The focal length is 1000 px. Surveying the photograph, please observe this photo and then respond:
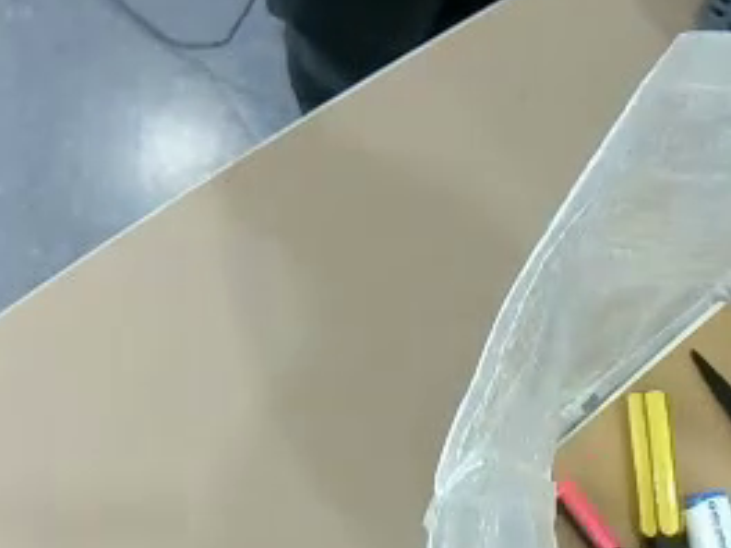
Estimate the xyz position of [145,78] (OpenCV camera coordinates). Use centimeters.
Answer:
(-31.1, -27.7, 138.0)

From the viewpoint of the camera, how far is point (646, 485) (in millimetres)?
388

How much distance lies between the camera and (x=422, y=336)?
0.431 m

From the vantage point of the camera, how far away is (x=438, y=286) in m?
0.437

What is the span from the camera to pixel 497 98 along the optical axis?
460mm

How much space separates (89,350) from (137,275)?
1.52 inches

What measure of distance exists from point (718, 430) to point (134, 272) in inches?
10.43

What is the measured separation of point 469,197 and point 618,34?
116 mm

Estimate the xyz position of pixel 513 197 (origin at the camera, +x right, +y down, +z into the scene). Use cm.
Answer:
(6.6, -3.5, 44.8)

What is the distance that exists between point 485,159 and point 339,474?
0.512 feet

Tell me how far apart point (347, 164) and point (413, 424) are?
0.120 m

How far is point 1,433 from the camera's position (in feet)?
1.362

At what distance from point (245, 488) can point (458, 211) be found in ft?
0.502

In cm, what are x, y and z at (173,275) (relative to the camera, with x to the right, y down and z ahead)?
(-8.4, 0.0, 43.5)

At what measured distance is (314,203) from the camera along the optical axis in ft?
1.460

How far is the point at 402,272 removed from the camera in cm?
43.8

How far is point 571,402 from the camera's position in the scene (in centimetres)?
40.9

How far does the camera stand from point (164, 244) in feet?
1.438
